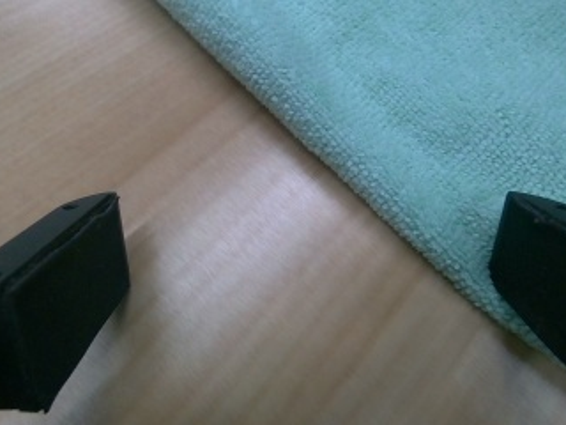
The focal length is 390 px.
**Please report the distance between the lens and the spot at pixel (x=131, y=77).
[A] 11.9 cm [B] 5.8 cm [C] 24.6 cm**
[A] 11.9 cm

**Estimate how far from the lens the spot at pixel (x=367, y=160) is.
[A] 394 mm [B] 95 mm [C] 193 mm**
[B] 95 mm

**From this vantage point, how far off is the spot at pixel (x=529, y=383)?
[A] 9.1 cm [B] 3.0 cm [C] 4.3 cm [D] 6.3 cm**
[A] 9.1 cm

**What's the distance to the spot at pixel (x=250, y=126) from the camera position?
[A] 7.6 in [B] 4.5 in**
[B] 4.5 in

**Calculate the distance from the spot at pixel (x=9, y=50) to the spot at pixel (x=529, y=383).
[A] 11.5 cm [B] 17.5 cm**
[B] 17.5 cm

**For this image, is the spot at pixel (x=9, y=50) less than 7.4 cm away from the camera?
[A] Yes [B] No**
[B] No

